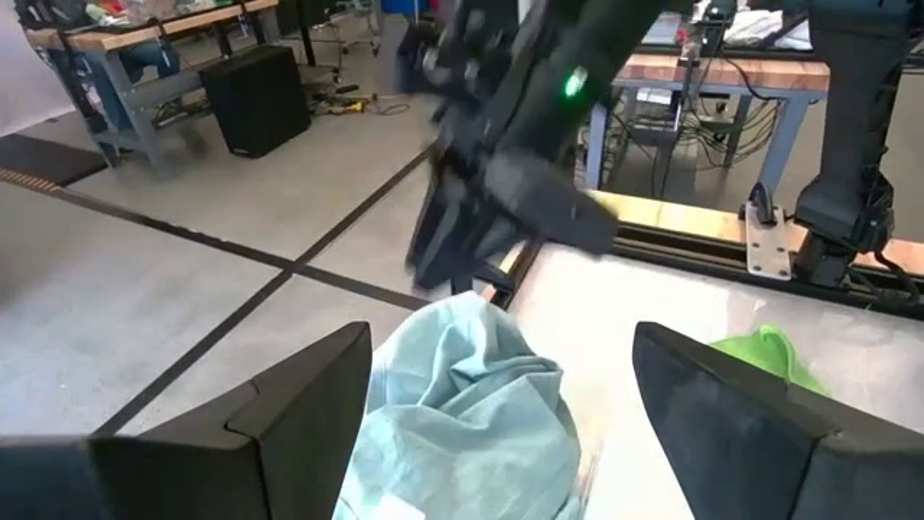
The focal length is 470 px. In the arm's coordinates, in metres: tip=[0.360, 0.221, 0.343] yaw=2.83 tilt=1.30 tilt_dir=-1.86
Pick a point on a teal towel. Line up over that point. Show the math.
Teal towel: at (462, 419)
Spot straight below the gripper: below the picture
Error right in the picture: about -0.033 m
Error up in the picture: about 0.124 m
Picture right, in the arm's axes = (cos(yaw), sin(yaw)) = (cos(2.83), sin(2.83)) = (-0.952, 0.307)
Picture up, in the arm's axes = (-sin(yaw), cos(yaw)) = (-0.307, -0.952)
Move = error right * picture right + error up * picture up = -0.033 * (-0.952, 0.307) + 0.124 * (-0.307, -0.952) = (-0.007, -0.128) m
New position = tip + move = (0.360, 0.221) + (-0.007, -0.128) = (0.353, 0.093) m
Length of the move = sqrt((-0.007)^2 + (-0.128)^2) = 0.128 m
Already lined up (within 0.02 m)? 0.128 >= 0.02, so no
